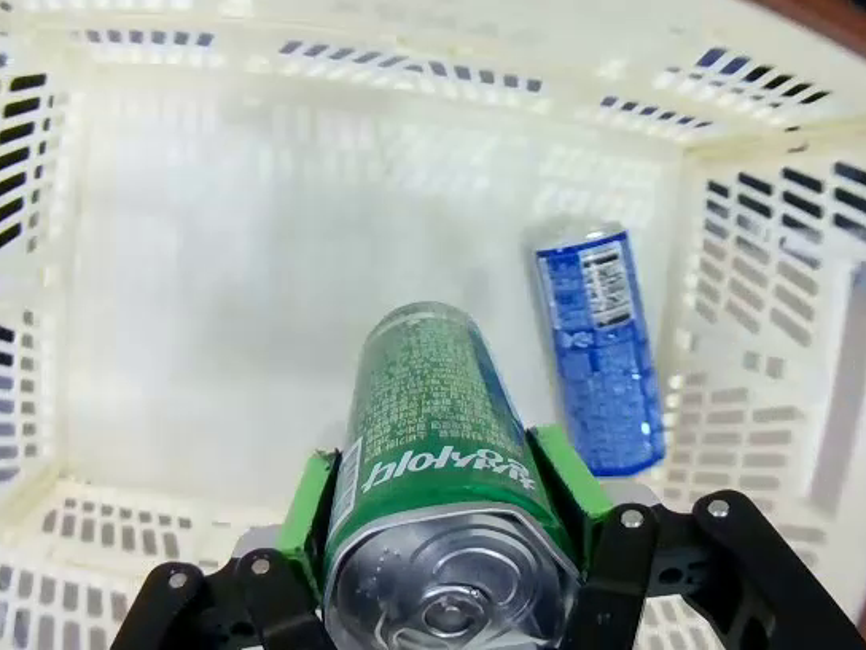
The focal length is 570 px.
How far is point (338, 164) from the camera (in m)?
0.292
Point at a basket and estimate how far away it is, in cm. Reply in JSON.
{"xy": [225, 123], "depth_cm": 27.9}
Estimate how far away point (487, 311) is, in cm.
31.5
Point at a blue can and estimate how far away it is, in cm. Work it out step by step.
Pixel: (589, 292)
Edges: (555, 361), (649, 342)
Apparent span = √((649 - 555)² + (361 - 342)²) = 96 px
Physical span ≈ 5.0 cm
Depth = focal length × physical span / apparent span = 570 × 5.0 / 96 = 29.7 cm
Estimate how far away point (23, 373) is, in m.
0.235
